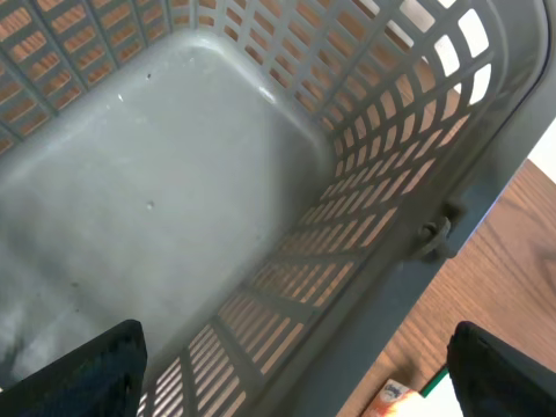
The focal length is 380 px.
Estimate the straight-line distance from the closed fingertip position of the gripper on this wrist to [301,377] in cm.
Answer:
3.1

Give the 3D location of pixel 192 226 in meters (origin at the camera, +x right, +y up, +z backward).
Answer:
(-0.082, -0.017, -0.371)

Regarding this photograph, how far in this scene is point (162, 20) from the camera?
0.37m

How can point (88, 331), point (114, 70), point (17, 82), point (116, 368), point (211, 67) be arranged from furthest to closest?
point (211, 67) → point (114, 70) → point (88, 331) → point (17, 82) → point (116, 368)

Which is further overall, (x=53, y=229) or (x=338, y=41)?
(x=53, y=229)

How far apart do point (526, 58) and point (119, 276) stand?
0.34 metres

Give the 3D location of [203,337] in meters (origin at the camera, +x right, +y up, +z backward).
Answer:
(-0.063, -0.109, -0.321)

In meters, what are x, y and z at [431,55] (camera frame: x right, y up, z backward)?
(0.107, 0.107, -0.256)

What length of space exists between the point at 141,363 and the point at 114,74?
1.114ft

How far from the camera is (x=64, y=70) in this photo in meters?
0.32

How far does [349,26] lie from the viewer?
0.29 m

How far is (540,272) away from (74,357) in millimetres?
546

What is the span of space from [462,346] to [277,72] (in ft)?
1.16

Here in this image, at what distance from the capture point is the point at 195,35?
1.316ft

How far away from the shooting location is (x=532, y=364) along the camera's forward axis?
0.226 ft

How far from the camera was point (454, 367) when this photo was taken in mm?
92

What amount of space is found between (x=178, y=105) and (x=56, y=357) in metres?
0.26

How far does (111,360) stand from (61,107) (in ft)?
1.08

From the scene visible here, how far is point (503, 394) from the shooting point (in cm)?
7.2

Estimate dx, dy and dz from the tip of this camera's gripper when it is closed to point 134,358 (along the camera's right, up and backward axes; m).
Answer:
(-0.039, -0.004, -0.001)

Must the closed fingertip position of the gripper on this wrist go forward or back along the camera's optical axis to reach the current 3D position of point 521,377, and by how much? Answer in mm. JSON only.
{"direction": "back", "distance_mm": 30}

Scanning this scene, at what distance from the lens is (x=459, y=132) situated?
18.2cm

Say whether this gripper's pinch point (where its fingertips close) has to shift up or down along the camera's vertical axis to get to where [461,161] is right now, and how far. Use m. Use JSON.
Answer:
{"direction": "up", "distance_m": 0.053}

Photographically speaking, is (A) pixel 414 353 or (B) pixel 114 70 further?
(A) pixel 414 353

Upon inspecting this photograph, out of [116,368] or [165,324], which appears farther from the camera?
[165,324]

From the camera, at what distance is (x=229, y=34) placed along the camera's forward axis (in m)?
0.40

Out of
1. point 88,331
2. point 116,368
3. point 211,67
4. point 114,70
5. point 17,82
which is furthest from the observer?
point 211,67
